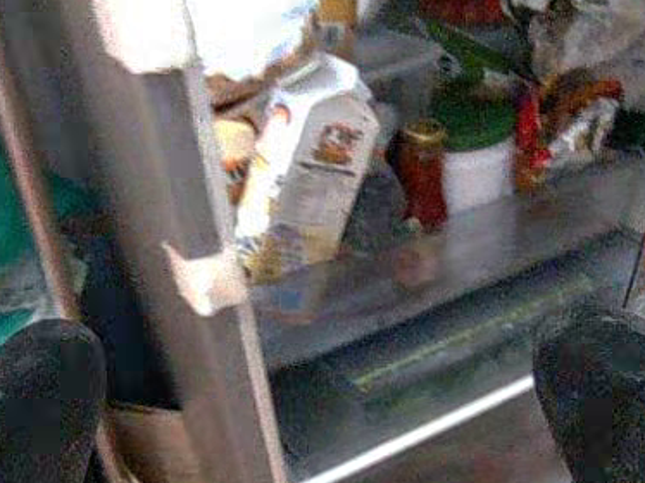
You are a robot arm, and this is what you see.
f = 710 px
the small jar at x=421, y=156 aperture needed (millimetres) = 41
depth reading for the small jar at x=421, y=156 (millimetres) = 634
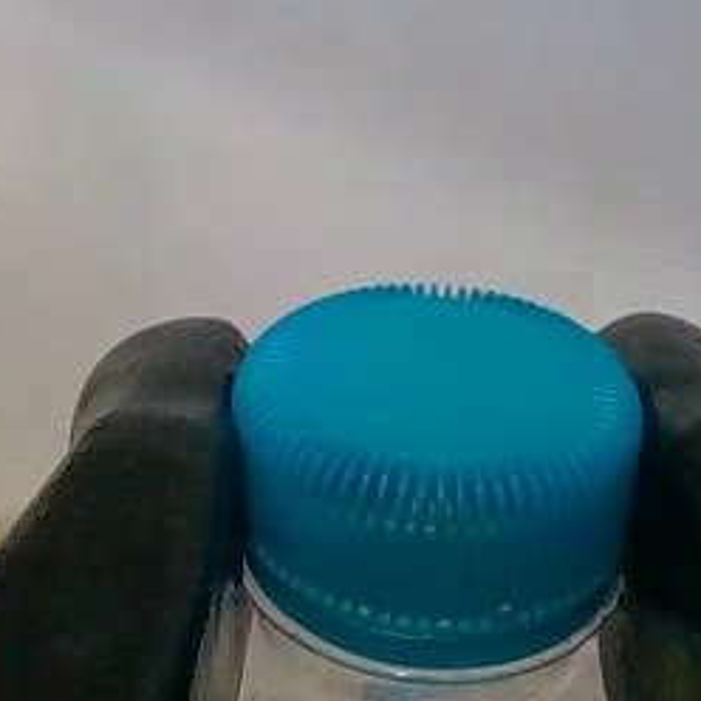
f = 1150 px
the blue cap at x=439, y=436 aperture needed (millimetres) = 25
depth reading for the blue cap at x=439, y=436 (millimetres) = 75
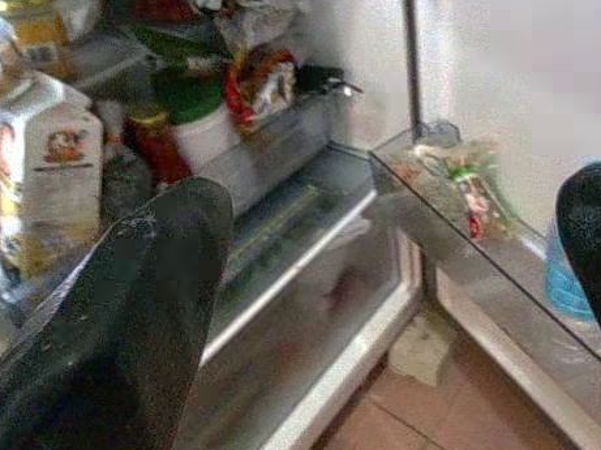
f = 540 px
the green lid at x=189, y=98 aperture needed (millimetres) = 77
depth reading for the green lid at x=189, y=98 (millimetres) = 648
